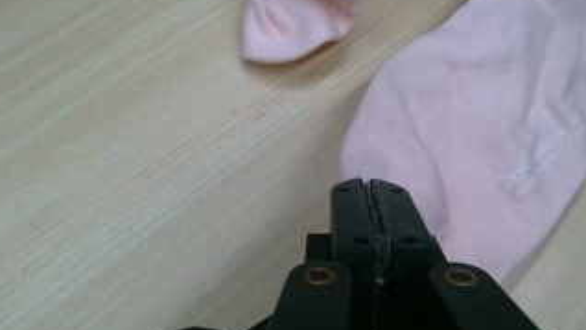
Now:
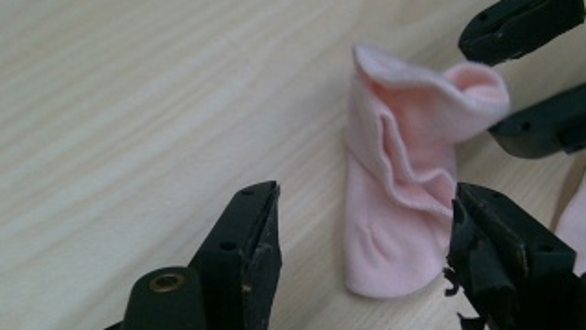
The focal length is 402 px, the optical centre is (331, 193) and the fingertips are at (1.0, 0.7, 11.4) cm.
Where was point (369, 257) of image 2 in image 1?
[263, 28]
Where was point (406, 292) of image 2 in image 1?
[296, 55]
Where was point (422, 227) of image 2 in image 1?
[314, 0]
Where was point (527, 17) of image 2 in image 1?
out of view
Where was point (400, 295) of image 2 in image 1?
[290, 59]
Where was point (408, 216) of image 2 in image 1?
out of view
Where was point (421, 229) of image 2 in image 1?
[312, 1]
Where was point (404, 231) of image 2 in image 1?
[297, 4]
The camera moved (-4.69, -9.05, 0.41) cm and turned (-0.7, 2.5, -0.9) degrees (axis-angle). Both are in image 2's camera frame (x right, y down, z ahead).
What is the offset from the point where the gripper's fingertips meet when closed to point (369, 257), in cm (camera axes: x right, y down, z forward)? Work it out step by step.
In image 1: (263, 28)
Lens distortion: small
With the camera's turn undone = (263, 28) rotated by (0.7, -2.5, 0.9) degrees = (247, 20)
Parallax in y = 20 - 257 = -237 px
Pixels from centre = 20 - 193 = -173 px
Depth = (focal length * move down - pixels from centre * move ahead) / parallax = (402 * (-9.05) - (-173) * 0.41) / (-237) = (-3638.1 - (-70.93)) / (-237) = -3567.17 / (-237) = 15.1 cm
Right of the camera = (x - centre x) * depth / focal length = (369 - 331) * 15.1 / 402 = 1.4 cm
Down from the camera = (y - centre y) * depth / focal length = (257 - 193) * 15.1 / 402 = 2.4 cm
From the fingertips = (right, down, depth) - fingertips = (1.4, 2.4, 15.1) - (1.0, 0.7, 11.4) = (0.4, 1.7, 3.7) cm
Between the fingers? no
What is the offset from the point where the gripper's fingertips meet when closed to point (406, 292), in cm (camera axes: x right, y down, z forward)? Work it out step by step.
In image 1: (296, 55)
Lens distortion: small
With the camera's turn undone = (296, 55) rotated by (0.7, -2.5, 0.9) degrees = (280, 48)
Parallax in y = 48 - 292 = -244 px
Pixels from centre = 48 - 193 = -145 px
Depth = (focal length * move down - pixels from centre * move ahead) / parallax = (402 * (-9.05) - (-145) * 0.41) / (-244) = (-3638.1 - (-59.45)) / (-244) = -3578.65 / (-244) = 14.7 cm
Right of the camera = (x - centre x) * depth / focal length = (406 - 331) * 14.7 / 402 = 2.7 cm
Down from the camera = (y - centre y) * depth / focal length = (292 - 193) * 14.7 / 402 = 3.6 cm
From the fingertips = (right, down, depth) - fingertips = (2.7, 3.6, 14.7) - (1.0, 0.7, 11.4) = (1.7, 2.9, 3.3) cm
Between the fingers? no
